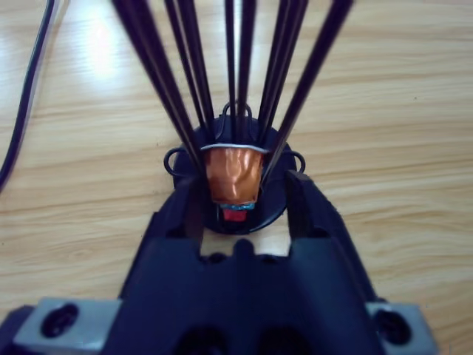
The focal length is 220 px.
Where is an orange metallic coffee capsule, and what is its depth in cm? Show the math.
Location: (233, 166)
Edges: (234, 144), (234, 205)
Apparent size = 205 − 144 = 61 px
Actual size ≈ 3.0 cm
Distance from the camera = focal length × actual size / apparent size = 220 × 3.0 / 61 = 10.8 cm
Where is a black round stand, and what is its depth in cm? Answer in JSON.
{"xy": [270, 207], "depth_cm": 18.9}
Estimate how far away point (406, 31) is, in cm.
25.4
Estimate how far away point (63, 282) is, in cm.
17.7
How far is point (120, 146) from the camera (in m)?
0.207
